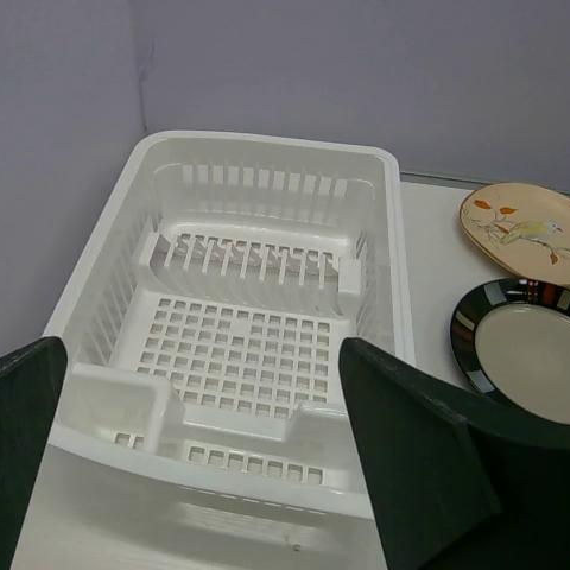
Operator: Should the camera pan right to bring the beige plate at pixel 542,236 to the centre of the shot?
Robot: yes
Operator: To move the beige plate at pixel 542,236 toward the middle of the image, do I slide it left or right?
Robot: left
